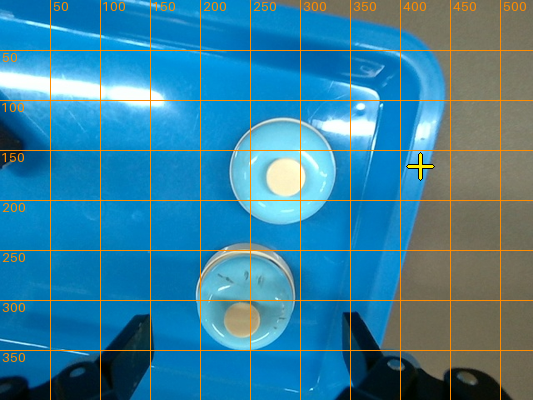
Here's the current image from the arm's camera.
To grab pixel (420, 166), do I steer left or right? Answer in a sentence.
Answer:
To line up with pixel (420, 166), the gripper must shift right.
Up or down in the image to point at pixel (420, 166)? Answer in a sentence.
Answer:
Pointing the TCP at pixel (420, 166) means moving it in the image up.
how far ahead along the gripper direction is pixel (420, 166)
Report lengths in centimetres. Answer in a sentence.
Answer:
Looking down the gripper's axis, the fingertips are behind pixel (420, 166) by 2 centimeters.
